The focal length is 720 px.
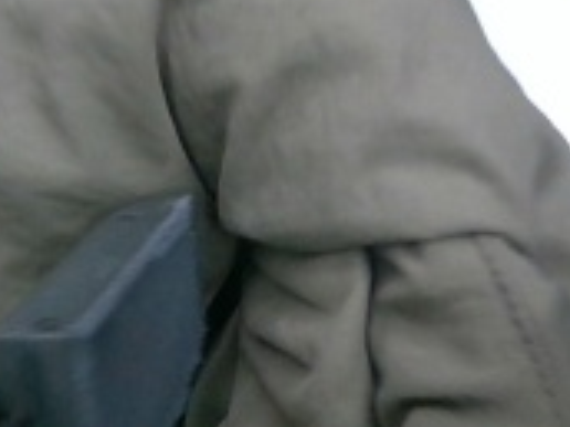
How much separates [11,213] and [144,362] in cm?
2.8

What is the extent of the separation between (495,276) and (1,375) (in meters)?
0.05

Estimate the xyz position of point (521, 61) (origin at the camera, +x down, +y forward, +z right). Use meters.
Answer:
(-0.075, 0.337, 0.116)

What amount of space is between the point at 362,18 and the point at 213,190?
30 millimetres

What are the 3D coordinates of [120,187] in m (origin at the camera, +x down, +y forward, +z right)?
(-0.003, 0.095, -0.020)

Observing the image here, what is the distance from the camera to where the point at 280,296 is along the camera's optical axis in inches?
3.81

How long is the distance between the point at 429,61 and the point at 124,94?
3.9 centimetres

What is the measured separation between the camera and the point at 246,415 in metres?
0.10

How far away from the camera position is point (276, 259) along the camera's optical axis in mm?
96

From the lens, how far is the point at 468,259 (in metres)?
0.08

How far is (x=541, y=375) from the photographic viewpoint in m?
0.08

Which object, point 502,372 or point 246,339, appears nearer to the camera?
point 502,372

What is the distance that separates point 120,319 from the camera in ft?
0.24

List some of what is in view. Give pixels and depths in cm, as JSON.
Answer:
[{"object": "cloth", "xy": [233, 120], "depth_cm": 9.1}]

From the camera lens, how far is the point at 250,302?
101 millimetres

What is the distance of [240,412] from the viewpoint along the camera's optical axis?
98 millimetres
